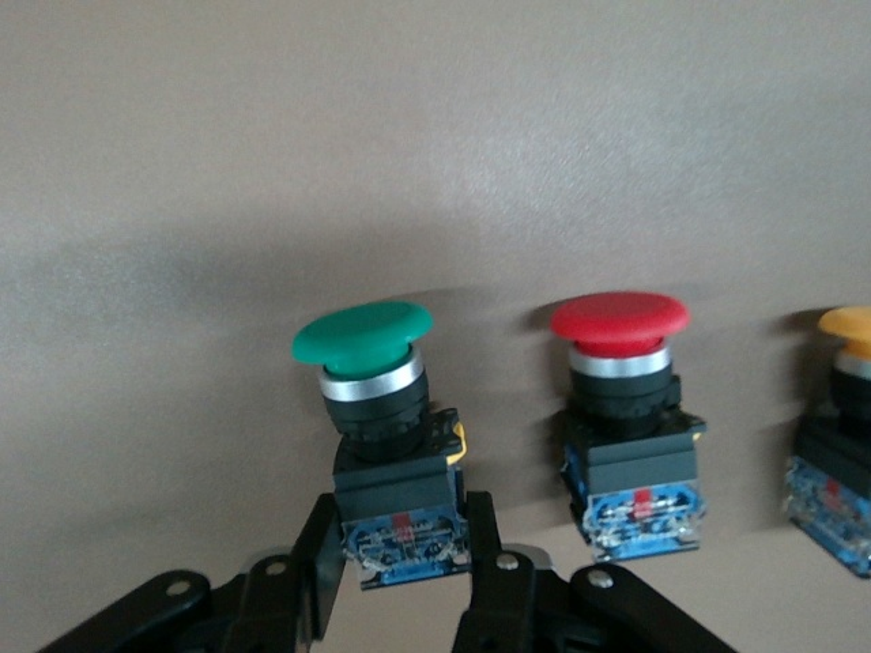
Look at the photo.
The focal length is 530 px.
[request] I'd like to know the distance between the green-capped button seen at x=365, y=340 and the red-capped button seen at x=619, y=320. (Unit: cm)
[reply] 7.1 cm
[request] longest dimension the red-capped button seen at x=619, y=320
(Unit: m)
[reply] 0.038 m
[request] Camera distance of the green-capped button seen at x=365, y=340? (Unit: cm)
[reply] 14.2 cm
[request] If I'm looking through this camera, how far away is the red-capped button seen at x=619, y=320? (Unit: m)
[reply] 0.149 m
